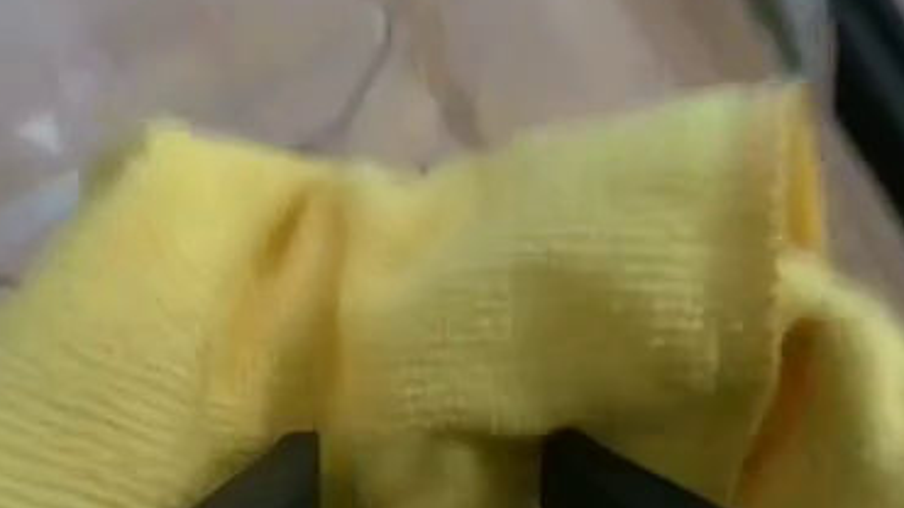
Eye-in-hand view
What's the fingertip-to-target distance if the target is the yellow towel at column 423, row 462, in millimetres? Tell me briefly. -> The separation between the fingertips and the yellow towel at column 423, row 462 measures 4 mm.
